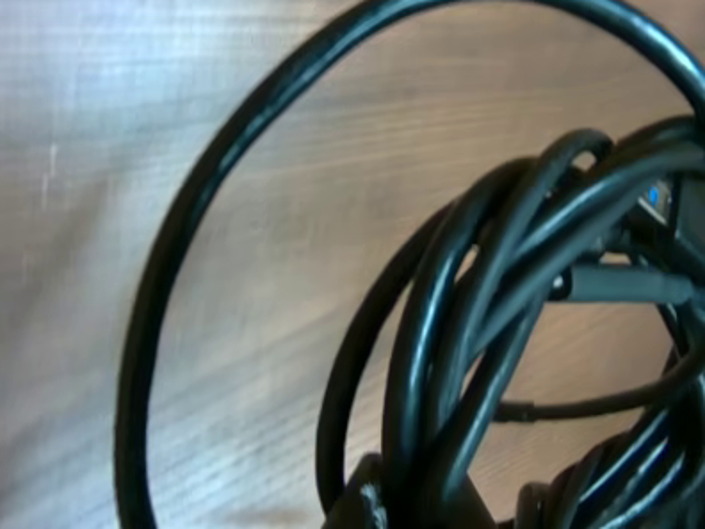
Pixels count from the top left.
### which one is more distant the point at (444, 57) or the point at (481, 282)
the point at (444, 57)

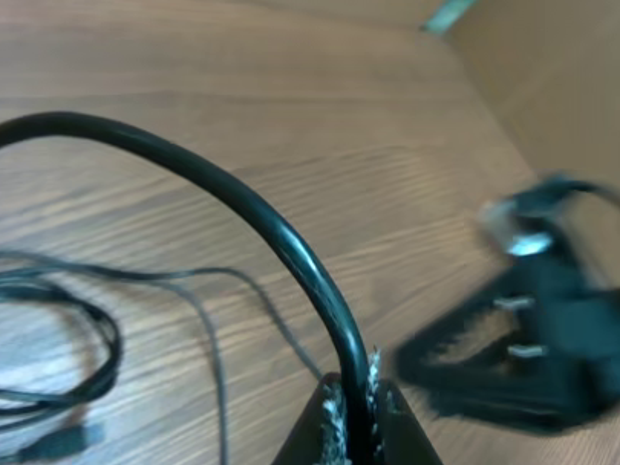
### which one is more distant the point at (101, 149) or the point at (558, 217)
the point at (101, 149)

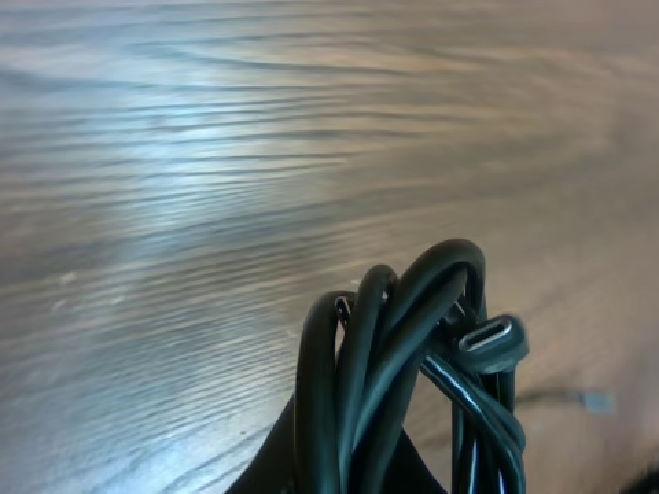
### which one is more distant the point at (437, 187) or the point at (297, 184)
the point at (437, 187)

